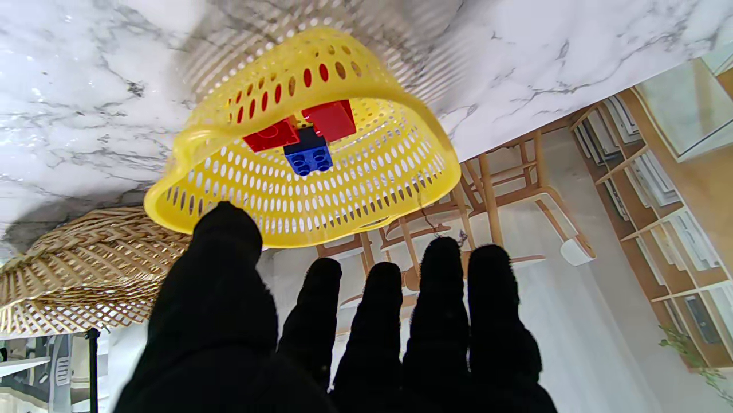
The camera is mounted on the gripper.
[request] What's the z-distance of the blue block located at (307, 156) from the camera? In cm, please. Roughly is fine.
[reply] 23
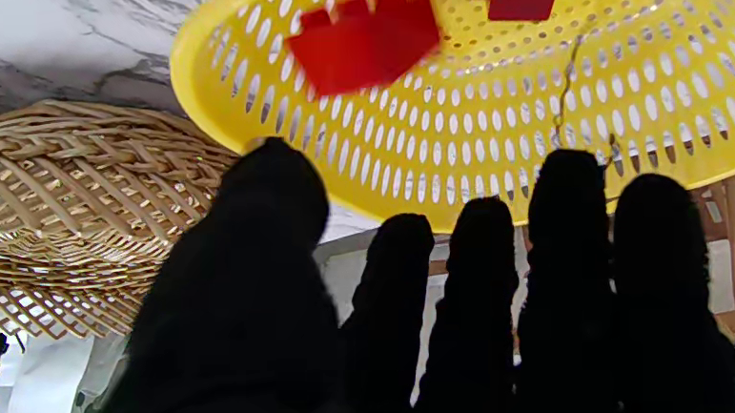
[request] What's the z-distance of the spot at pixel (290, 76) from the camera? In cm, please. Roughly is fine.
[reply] 18
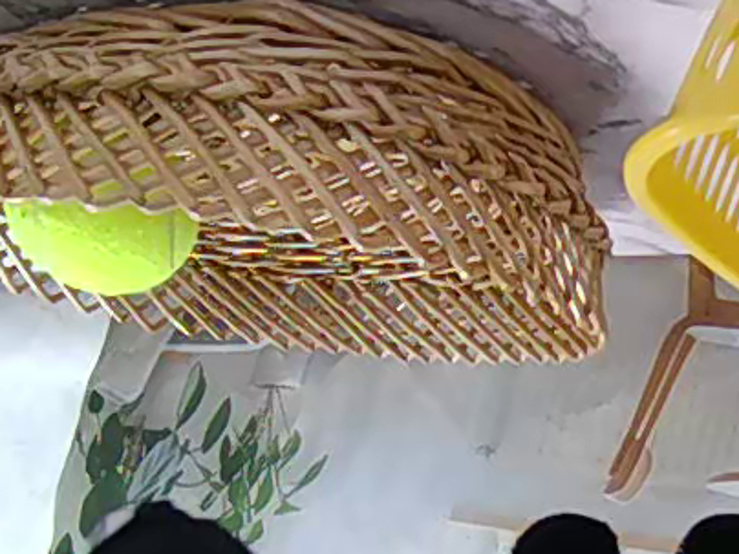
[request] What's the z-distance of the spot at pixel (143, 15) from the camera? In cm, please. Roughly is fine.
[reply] 34
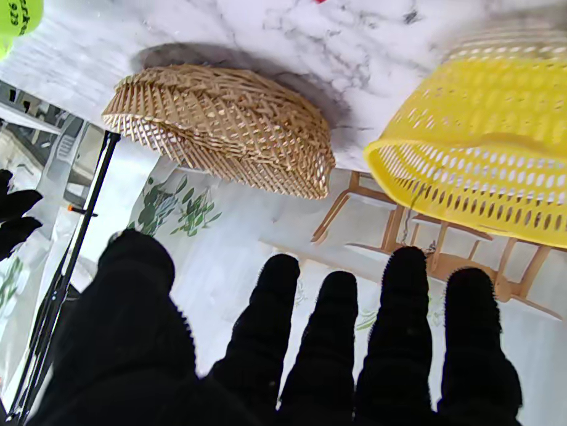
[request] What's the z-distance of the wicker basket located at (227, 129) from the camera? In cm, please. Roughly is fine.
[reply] 29
